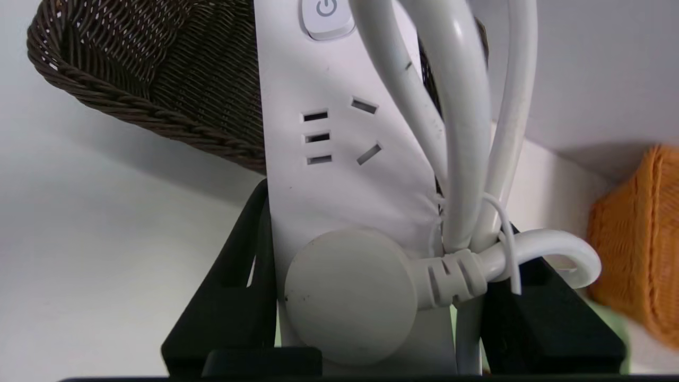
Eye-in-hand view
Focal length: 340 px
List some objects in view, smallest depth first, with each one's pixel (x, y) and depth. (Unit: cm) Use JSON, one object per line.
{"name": "dark brown wicker basket", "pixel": [186, 71], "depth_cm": 31.3}
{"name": "orange wicker basket", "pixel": [634, 229], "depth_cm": 32.4}

